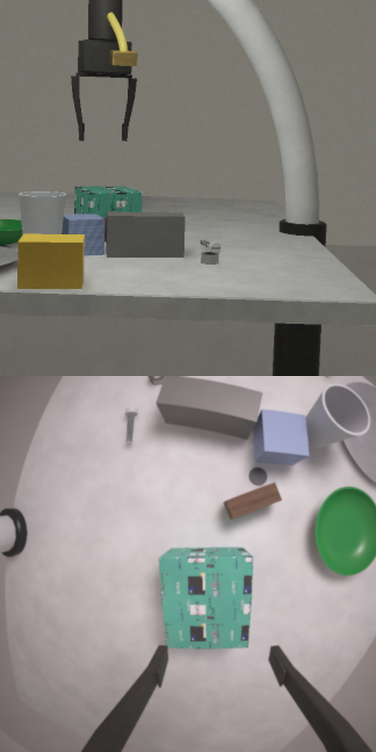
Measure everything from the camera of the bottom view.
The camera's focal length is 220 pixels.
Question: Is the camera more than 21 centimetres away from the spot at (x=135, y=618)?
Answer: Yes.

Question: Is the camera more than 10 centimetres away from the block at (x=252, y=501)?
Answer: Yes.

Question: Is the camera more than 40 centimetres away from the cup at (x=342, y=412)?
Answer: No.

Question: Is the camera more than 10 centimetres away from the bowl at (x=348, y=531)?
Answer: Yes.

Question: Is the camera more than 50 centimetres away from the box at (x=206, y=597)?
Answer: No.

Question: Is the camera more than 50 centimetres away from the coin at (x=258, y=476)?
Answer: No.

